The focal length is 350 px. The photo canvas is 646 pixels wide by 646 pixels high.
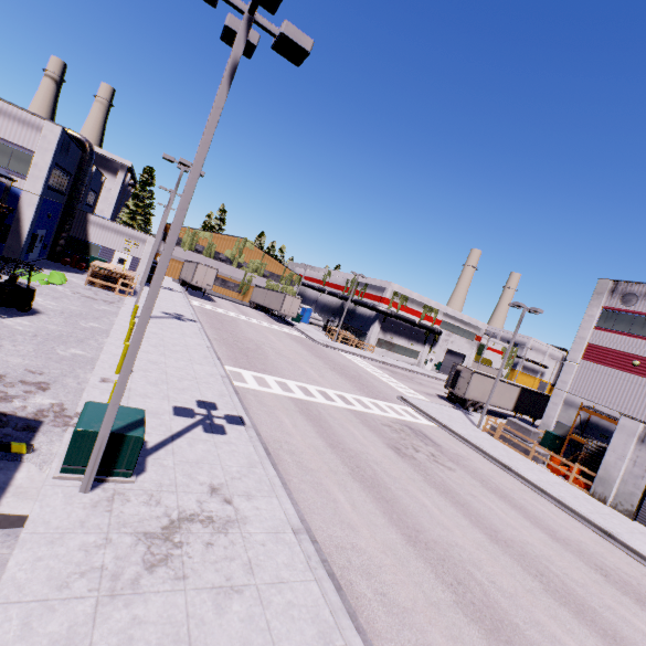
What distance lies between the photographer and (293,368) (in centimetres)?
2543

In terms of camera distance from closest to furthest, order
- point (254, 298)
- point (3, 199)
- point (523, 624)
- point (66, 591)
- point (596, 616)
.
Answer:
1. point (66, 591)
2. point (523, 624)
3. point (596, 616)
4. point (3, 199)
5. point (254, 298)

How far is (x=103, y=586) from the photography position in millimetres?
5460

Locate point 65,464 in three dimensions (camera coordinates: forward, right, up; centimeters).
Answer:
(723, -519, -285)

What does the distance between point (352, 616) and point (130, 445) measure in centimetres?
559

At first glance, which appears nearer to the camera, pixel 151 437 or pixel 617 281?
pixel 151 437

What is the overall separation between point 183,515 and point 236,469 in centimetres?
239

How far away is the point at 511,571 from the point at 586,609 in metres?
2.01

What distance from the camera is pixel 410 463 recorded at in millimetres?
15706

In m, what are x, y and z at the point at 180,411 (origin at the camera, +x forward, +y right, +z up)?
(11.98, -4.79, -2.97)

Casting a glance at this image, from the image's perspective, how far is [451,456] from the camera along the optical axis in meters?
18.7

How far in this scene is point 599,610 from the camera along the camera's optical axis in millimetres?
10031

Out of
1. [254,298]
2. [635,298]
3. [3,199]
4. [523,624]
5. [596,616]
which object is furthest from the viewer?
[254,298]

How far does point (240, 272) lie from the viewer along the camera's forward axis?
60.0m

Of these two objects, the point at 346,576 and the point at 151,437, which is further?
the point at 151,437

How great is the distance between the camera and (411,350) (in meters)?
57.5

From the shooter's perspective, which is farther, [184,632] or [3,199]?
[3,199]

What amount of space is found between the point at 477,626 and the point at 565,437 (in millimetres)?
27152

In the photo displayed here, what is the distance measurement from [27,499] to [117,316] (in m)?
16.6

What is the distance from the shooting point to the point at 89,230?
109 ft

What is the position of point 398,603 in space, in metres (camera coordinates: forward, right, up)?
(7.61, 1.59, -5.94)

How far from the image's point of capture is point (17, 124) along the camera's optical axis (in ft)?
77.1

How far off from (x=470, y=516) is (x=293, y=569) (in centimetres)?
846
